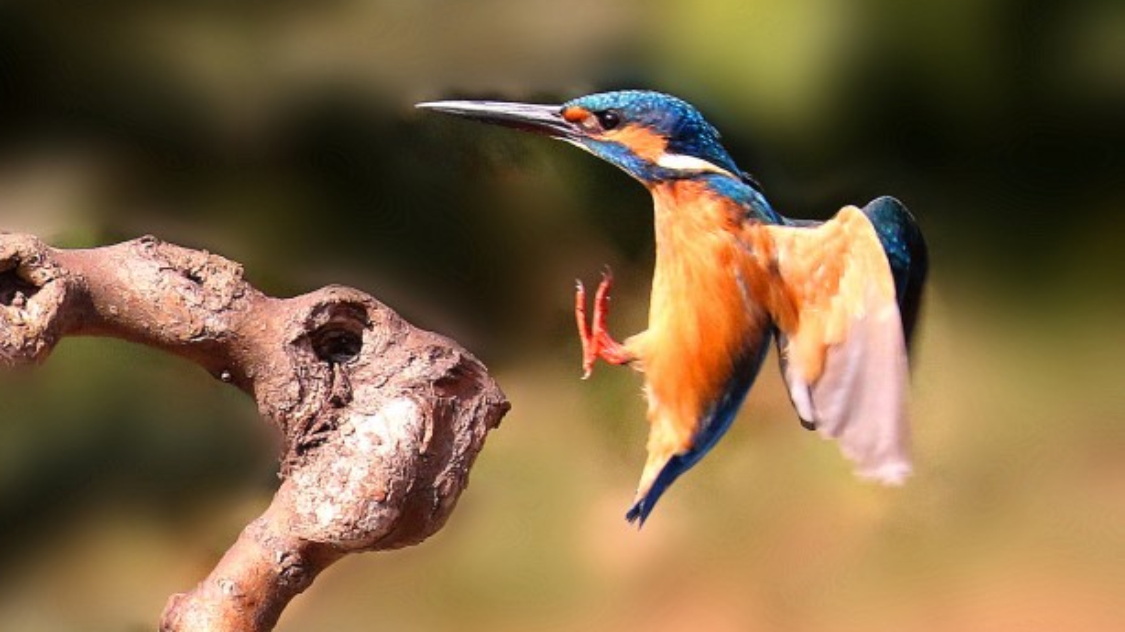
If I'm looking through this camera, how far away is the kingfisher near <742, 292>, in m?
Approximately 0.696 metres
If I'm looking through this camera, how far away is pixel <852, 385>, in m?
Approximately 0.693 metres
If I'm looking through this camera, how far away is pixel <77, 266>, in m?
Approximately 0.701 metres
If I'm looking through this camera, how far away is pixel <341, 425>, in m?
Approximately 0.710 metres
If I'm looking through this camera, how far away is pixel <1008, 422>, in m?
Approximately 0.960 metres
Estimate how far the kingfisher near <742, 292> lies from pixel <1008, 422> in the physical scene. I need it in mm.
Approximately 291 millimetres
